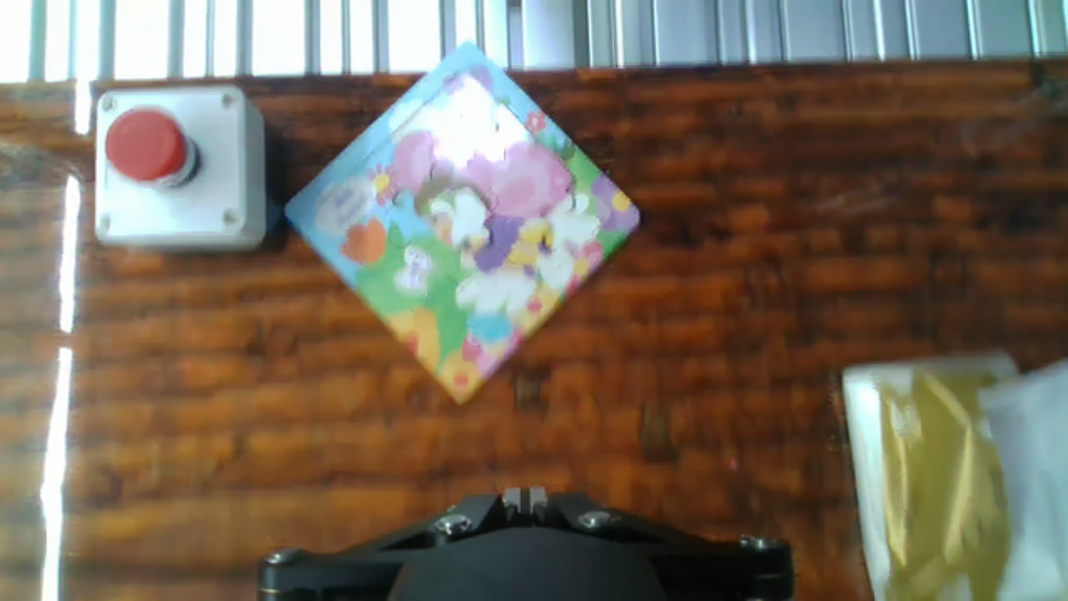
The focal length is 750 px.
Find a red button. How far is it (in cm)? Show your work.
Position in the image: (146, 141)
Opposite edges: (146, 109), (146, 181)
Size in the image = 181 - 109 = 72 px
Physical size: about 3.3 cm
Distance from the camera = focal length * physical size / size in the image = 750 * 3.3 / 72 = 34.4 cm
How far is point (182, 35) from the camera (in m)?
0.450
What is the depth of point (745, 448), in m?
0.428
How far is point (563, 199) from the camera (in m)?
0.438
